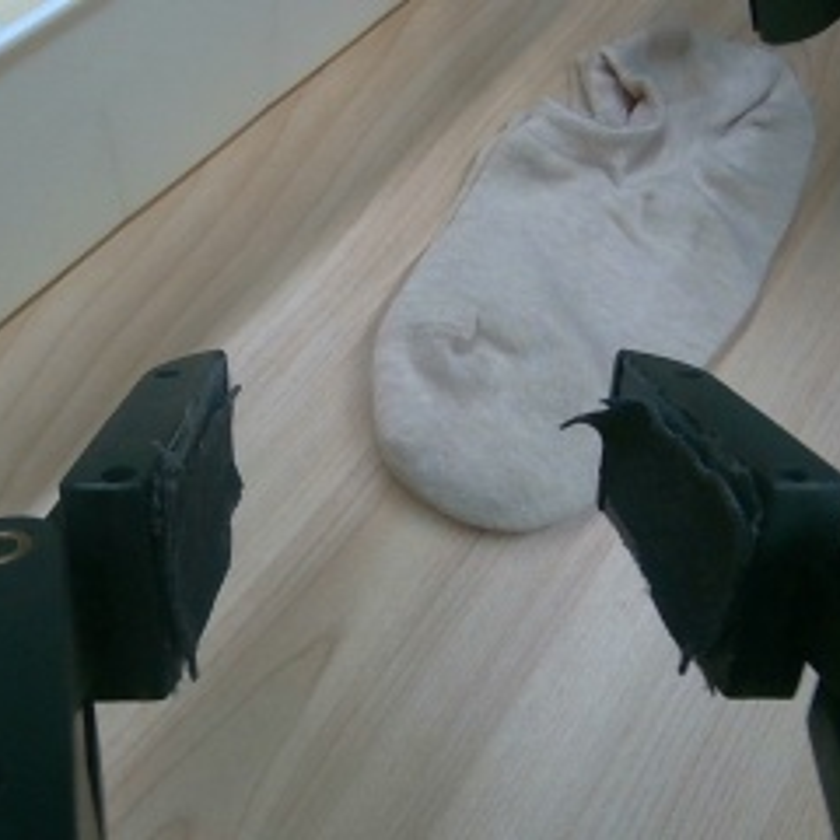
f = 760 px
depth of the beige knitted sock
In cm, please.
22

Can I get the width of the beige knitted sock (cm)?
8

